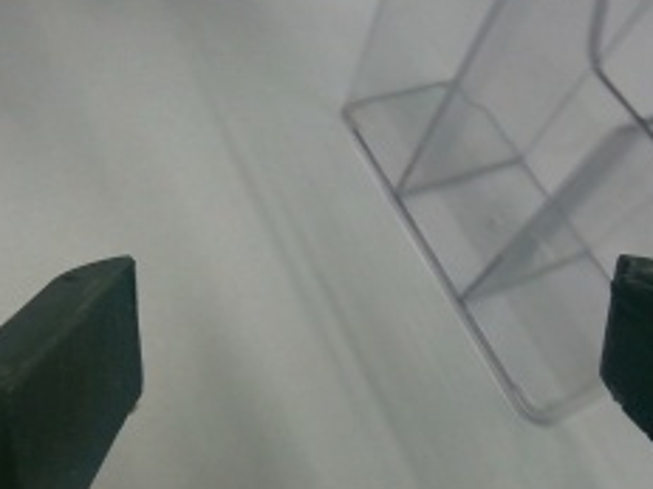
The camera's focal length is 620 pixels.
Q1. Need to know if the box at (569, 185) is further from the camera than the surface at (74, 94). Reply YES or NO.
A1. NO

